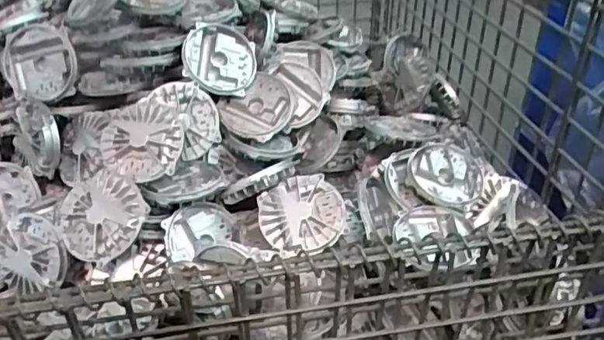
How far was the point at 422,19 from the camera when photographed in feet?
3.607

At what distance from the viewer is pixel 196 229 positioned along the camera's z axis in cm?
71.8

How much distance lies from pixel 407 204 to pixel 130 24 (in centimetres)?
61.0

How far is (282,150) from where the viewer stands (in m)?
0.778

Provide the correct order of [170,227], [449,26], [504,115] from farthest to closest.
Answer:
[449,26], [504,115], [170,227]

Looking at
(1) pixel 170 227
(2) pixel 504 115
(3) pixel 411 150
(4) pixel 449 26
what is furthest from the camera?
(4) pixel 449 26

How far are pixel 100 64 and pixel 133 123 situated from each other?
20.0 centimetres

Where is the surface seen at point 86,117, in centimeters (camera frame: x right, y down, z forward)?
(-32.8, -8.0, 84.2)

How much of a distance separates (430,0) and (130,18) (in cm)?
56.1

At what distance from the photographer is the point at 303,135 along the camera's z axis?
81.4cm

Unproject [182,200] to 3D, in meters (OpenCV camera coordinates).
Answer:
(-0.149, 0.038, 0.686)

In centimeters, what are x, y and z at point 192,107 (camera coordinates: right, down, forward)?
(-15.3, -8.7, 77.1)

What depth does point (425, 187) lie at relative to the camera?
0.748 meters

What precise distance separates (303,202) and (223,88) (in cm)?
22.6

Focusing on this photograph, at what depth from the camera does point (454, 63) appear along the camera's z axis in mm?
989

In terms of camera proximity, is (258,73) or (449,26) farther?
(449,26)

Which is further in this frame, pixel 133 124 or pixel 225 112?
pixel 225 112

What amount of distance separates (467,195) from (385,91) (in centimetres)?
28.1

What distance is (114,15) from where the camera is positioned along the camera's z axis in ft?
3.447

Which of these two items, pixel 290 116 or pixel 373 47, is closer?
pixel 290 116

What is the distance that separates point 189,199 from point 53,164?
24.8cm

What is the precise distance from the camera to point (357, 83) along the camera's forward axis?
94.1 centimetres

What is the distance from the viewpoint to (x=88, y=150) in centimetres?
77.3
